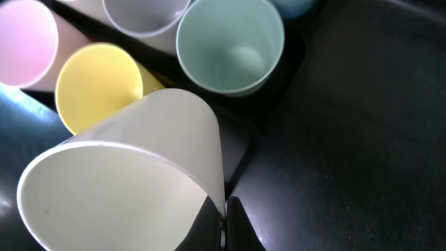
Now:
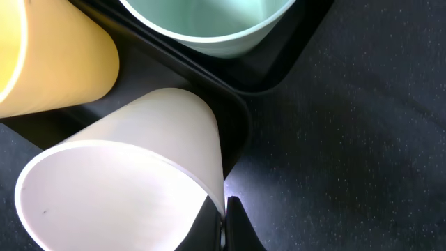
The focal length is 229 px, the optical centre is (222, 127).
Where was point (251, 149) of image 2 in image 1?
[262, 156]
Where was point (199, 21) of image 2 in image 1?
[222, 74]
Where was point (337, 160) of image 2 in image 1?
[323, 160]
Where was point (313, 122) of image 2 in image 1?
[302, 135]
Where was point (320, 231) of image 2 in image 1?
[317, 215]
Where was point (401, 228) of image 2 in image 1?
[378, 210]
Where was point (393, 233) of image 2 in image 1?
[372, 214]
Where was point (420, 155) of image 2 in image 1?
[383, 153]
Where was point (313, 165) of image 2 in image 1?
[307, 165]
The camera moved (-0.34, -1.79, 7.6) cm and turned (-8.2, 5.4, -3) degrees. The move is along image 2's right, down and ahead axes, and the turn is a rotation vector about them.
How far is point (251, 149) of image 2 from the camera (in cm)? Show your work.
Match in image 1: (262, 156)
Lens distortion: small
Without the rotation = (262, 156) rotated by (8.2, -5.4, 3) degrees = (239, 124)
Disparity in y = 124 - 149 = -25 px
Pixels from centre = 124 - 127 = -3 px
Depth = (focal length * move down - pixels from centre * move ahead) / disparity = (229 * (-1.79) - (-3) * 7.6) / (-25) = (-409.91 - (-22.8)) / (-25) = -387.11 / (-25) = 15.5 cm
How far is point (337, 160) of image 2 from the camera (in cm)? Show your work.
Match in image 1: (323, 160)
Lens distortion: small
Without the rotation = (323, 160) rotated by (8.2, -5.4, 3) degrees = (296, 131)
Disparity in x = 296 - 337 = -41 px
Pixels from centre = 296 - 222 = 74 px
Depth = (focal length * move right - pixels from centre * move ahead) / disparity = (229 * (-0.34) - 74 * 7.6) / (-41) = (-77.86 - 562.4) / (-41) = -640.26 / (-41) = 15.6 cm
